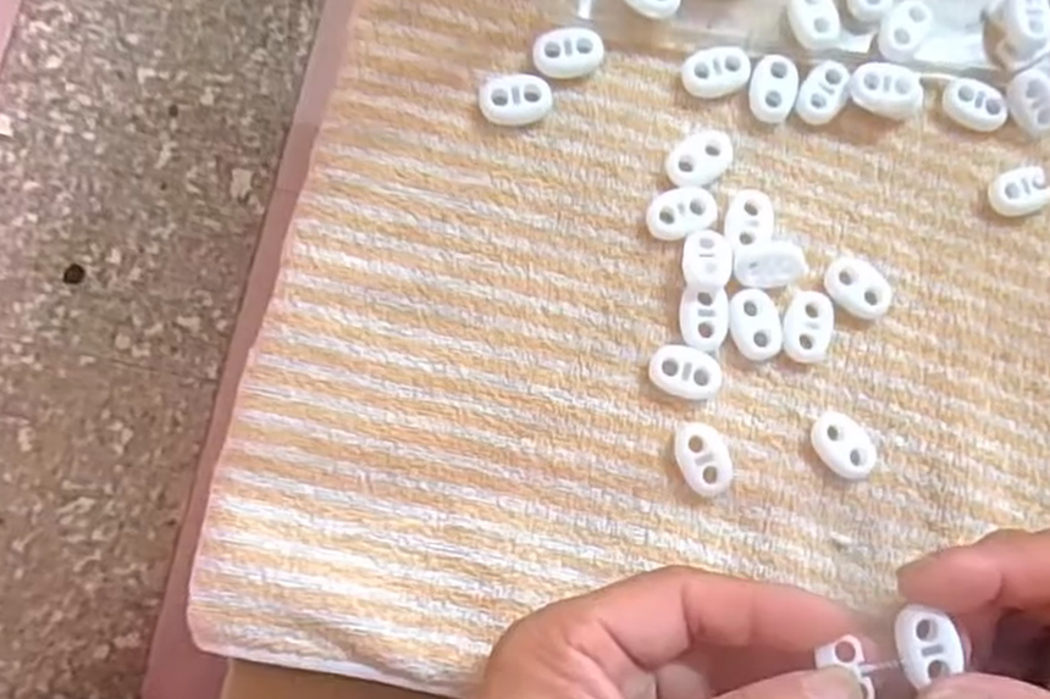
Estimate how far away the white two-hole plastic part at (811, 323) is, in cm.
27.9
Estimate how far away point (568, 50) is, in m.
0.28
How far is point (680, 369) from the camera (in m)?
0.27
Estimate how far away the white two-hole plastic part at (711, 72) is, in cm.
28.9
